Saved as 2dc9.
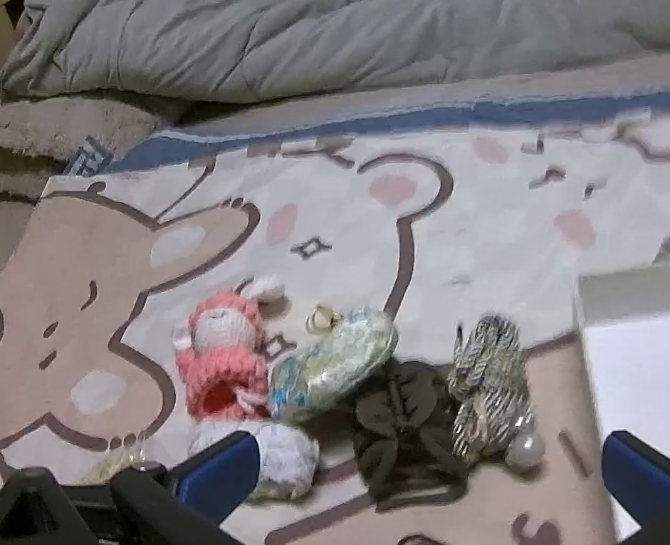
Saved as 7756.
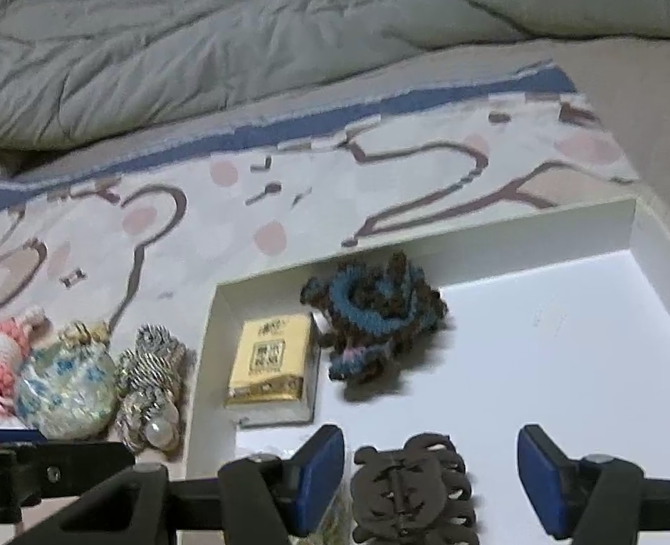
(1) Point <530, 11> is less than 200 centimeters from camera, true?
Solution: Yes.
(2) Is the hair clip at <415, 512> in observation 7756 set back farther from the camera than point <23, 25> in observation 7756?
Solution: No.
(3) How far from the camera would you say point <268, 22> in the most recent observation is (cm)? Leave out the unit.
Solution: 70.7
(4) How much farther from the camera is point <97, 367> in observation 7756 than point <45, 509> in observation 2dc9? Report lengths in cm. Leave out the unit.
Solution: 29.9
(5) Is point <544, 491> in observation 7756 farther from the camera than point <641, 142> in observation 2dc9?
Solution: No.
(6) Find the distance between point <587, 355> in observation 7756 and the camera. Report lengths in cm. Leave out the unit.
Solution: 30.6
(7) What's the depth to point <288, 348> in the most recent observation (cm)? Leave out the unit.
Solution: 34.2
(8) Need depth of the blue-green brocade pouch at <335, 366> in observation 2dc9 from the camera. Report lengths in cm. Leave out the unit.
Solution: 28.0
